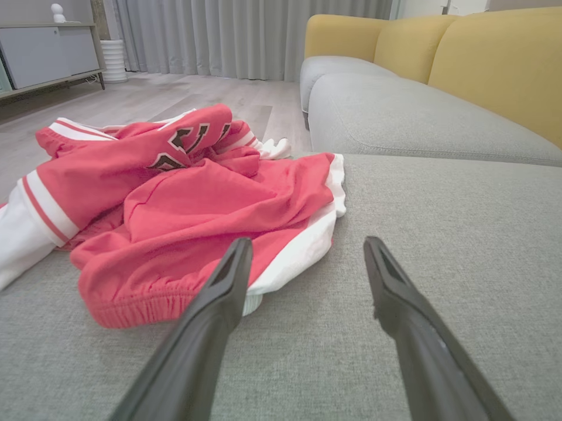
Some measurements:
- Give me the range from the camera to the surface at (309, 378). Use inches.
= 5.7
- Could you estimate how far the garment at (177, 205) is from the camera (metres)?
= 0.211
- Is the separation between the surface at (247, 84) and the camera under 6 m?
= yes
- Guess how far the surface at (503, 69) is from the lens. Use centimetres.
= 92.3
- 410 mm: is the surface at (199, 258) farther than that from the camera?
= no
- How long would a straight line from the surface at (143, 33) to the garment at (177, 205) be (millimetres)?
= 3983
